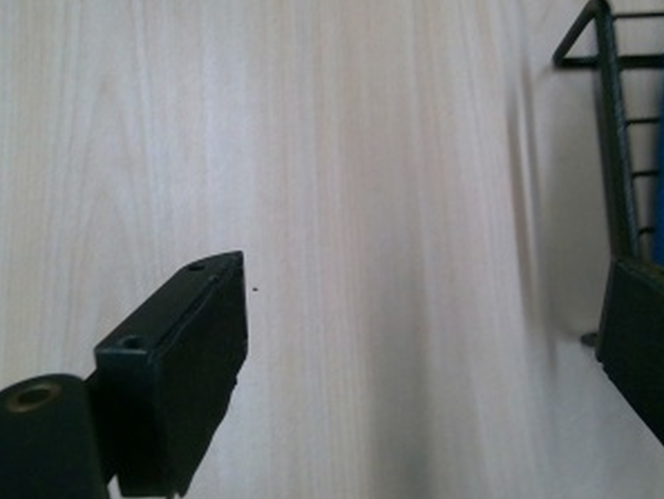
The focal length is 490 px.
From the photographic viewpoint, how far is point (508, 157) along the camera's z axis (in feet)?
0.586

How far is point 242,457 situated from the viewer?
0.175m

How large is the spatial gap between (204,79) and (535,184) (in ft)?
0.433

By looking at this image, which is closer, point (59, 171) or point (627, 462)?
point (627, 462)

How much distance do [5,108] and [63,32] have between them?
3.6 centimetres

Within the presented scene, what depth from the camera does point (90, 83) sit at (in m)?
0.191

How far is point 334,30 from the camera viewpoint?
18.8 centimetres

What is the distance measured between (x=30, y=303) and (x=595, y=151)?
8.52 inches

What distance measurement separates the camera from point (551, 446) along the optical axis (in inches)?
6.61

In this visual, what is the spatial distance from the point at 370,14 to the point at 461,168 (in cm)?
7.1

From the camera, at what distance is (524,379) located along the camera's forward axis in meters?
0.171

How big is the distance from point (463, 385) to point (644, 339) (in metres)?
0.104

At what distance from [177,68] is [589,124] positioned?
0.522 ft

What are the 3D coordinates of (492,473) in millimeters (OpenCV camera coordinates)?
(57, 79, 169)

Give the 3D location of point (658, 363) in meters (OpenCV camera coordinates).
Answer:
(0.051, 0.018, 0.072)

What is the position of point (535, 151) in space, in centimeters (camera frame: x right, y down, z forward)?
(7.8, -3.8, 17.8)

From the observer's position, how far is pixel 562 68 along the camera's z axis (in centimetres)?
18.1

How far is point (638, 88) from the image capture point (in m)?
0.177

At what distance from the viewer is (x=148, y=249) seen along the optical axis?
0.184m
